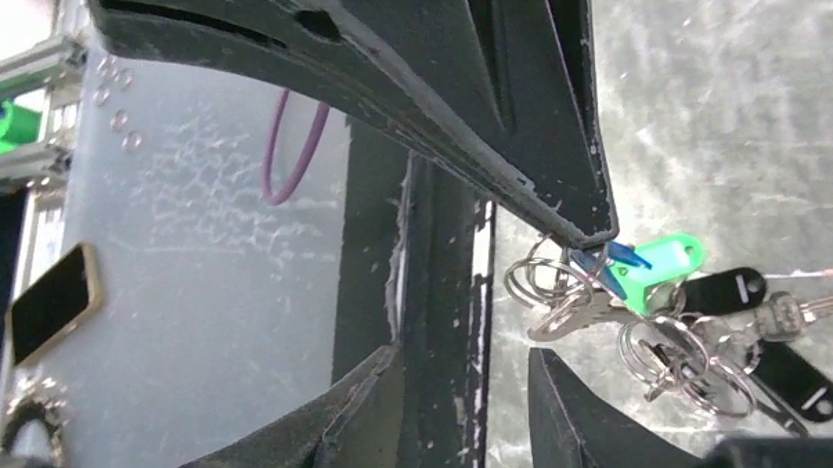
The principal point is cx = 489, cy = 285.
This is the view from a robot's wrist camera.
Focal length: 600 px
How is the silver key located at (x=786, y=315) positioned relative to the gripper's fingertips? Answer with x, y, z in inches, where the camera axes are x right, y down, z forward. 6.0, -0.2, 5.8
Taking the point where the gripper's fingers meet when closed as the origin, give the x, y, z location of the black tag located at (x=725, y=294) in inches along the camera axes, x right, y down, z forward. 5.0, -0.6, 6.2
